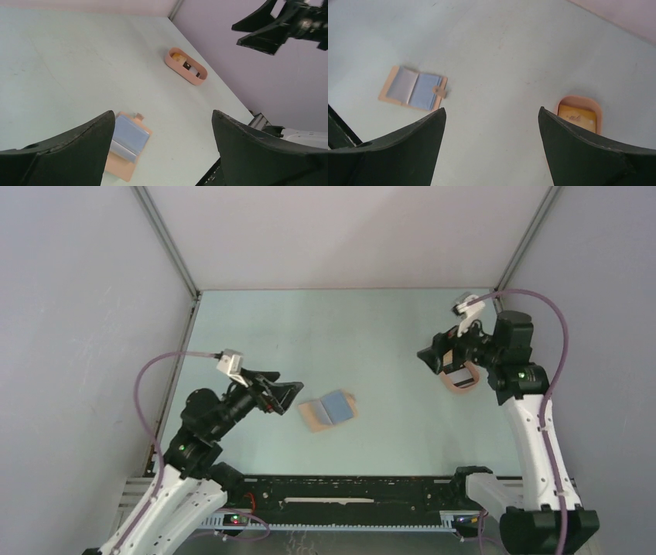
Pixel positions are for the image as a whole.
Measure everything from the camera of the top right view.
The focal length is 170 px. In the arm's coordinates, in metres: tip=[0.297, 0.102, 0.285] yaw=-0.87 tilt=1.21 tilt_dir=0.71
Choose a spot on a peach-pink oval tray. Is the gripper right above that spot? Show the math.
Peach-pink oval tray: pixel (579, 100)
Where the gripper would land: (496, 135)
Gap right in the picture: about 0.197 m
Gap up in the picture: about 0.075 m
Picture right, in the arm's axes = (cos(yaw), sin(yaw)) = (cos(-0.87), sin(-0.87)) = (0.645, -0.764)
Picture up, in the arm's axes = (-sin(yaw), cos(yaw)) = (0.764, 0.645)
Move = gap right * picture right + gap up * picture up = 0.197 * (0.645, -0.764) + 0.075 * (0.764, 0.645) = (0.184, -0.102) m
New position = tip + move = (0.297, 0.102) + (0.184, -0.102) = (0.481, 0.000) m
Length of the move = sqrt(0.184^2 + (-0.102)^2) = 0.210 m
Lined up (within 0.02 m)? 0.210 >= 0.02, so no
